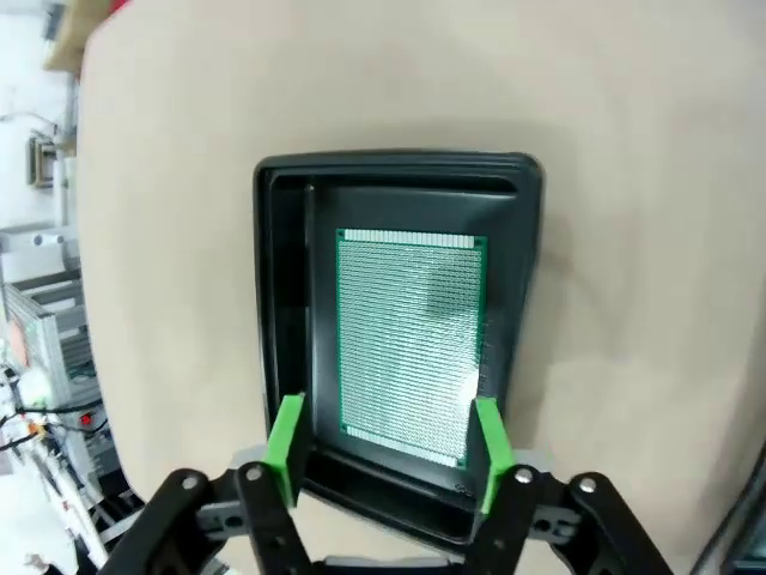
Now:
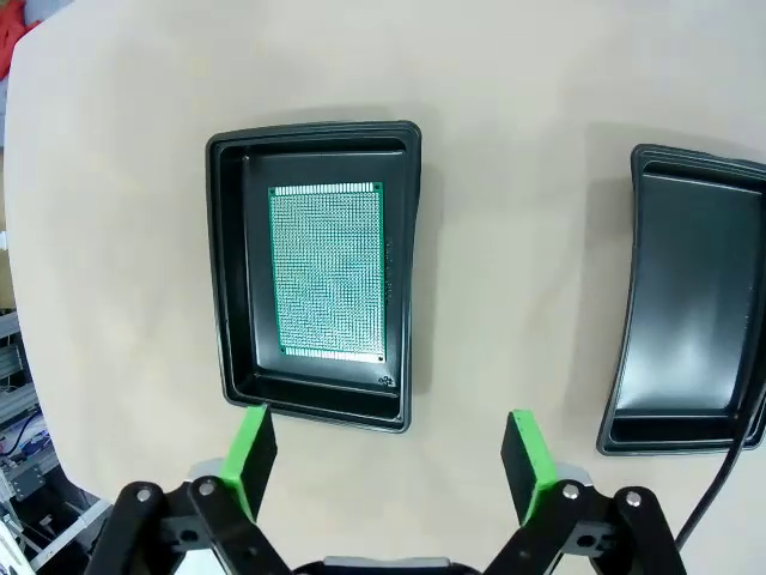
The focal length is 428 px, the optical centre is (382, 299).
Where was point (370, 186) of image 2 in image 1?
[470, 240]
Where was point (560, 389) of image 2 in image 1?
[676, 530]
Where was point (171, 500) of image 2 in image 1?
on the gripper
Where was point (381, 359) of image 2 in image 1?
[460, 465]
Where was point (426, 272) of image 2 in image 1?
[534, 367]
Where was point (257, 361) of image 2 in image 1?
[314, 431]
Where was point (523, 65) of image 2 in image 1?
[688, 80]
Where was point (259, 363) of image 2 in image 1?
[316, 434]
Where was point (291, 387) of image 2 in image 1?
[348, 472]
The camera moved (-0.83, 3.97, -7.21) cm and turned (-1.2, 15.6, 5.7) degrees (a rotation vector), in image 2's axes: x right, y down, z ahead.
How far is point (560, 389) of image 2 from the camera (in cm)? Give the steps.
In image 1: (676, 530)
Lens distortion: too large to triangulate
Depth by eye ≈ 26.9 cm
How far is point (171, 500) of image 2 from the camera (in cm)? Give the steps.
In image 1: it moves with the camera, so can't triangulate
Depth by eye ≈ 9.2 cm
